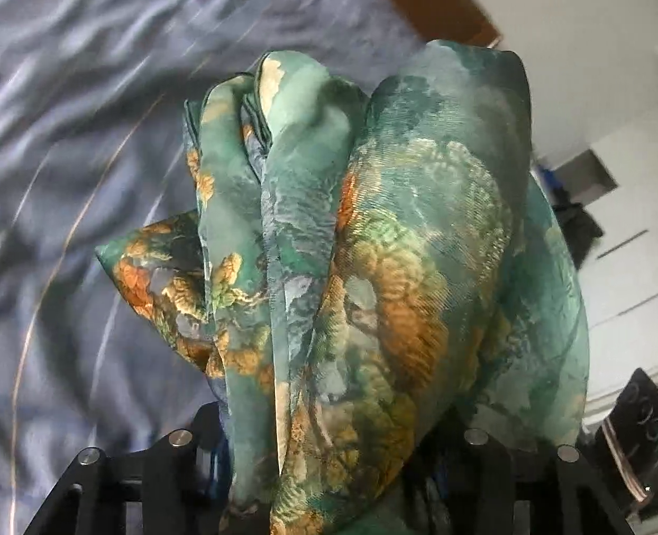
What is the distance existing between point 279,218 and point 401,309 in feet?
0.156

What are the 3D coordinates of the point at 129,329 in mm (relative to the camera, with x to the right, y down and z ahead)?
(-118, 35, 165)

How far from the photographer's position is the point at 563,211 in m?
1.599

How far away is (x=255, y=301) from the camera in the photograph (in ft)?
0.288

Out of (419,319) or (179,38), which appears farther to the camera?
(179,38)

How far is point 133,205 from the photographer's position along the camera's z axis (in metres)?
0.200

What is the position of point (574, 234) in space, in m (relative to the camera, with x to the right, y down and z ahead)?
(1.548, -0.236, 1.625)

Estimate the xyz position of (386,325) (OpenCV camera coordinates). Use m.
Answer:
(0.011, 0.011, 0.063)

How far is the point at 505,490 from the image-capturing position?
0.048m

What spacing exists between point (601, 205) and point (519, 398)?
266.4 cm

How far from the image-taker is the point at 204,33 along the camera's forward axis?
362 millimetres

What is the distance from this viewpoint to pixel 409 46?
1.122 metres

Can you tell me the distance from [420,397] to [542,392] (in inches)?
2.84

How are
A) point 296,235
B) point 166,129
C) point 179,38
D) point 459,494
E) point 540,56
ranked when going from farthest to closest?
1. point 540,56
2. point 179,38
3. point 166,129
4. point 296,235
5. point 459,494

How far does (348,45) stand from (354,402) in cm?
115.2

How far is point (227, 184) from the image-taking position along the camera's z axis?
10.5cm

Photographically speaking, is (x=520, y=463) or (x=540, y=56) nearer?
(x=520, y=463)

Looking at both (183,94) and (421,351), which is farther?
(183,94)

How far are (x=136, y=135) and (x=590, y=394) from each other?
2474 millimetres

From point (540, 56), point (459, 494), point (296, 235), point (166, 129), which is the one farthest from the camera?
point (540, 56)

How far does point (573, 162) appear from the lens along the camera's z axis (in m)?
2.093

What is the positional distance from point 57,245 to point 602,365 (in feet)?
8.163

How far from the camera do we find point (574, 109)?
170.6 cm
